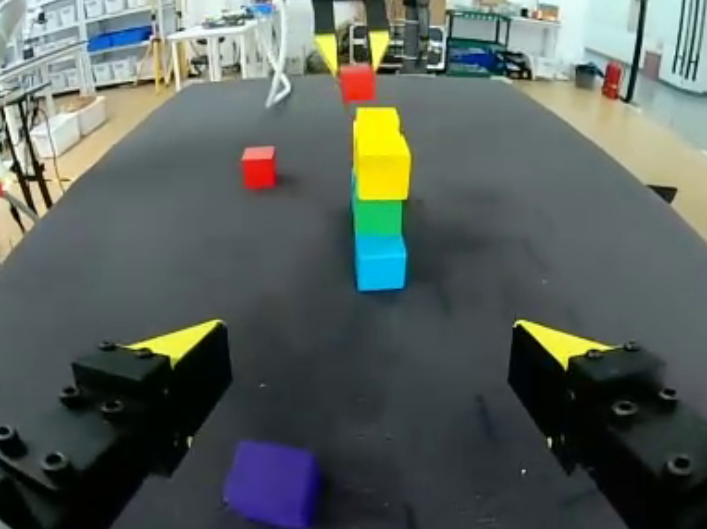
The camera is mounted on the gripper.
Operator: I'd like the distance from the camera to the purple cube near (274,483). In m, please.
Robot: About 0.129 m.
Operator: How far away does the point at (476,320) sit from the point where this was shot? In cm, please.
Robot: Approximately 23.4 cm.
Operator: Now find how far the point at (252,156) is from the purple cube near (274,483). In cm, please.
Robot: Around 29.5 cm.
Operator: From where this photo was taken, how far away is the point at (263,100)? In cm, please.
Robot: Approximately 58.6 cm.
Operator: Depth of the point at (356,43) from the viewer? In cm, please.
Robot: 354.3 cm from the camera.
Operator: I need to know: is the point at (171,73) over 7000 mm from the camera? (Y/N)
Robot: N.
